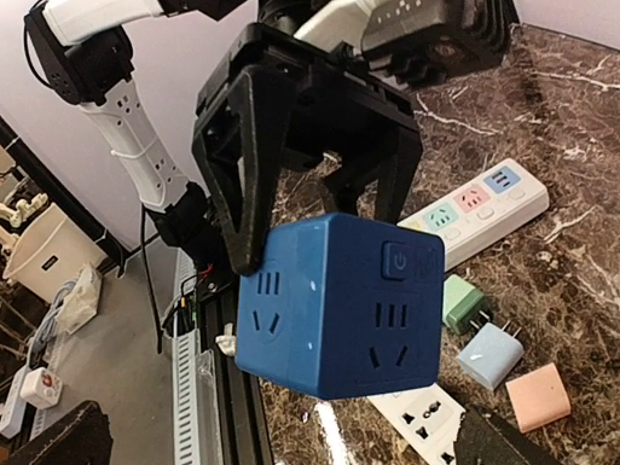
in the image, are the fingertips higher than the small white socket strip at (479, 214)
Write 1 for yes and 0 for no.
0.

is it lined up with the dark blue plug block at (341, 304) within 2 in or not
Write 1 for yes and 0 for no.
1

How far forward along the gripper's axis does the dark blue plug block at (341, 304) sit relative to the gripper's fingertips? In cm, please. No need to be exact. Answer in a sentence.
Ignoring sideways offset, the dark blue plug block at (341, 304) is ahead of the fingertips along the tool axis by 4 cm.

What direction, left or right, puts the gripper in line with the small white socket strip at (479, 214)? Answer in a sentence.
Measured against the claw, the small white socket strip at (479, 214) lies right.

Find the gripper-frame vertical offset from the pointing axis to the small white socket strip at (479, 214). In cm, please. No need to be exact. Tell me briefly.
It's 8 cm down.

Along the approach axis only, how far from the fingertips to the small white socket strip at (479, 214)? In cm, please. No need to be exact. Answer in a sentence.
Along the gripper's pointing direction, the small white socket strip at (479, 214) lies ahead of the fingertips by 31 cm.

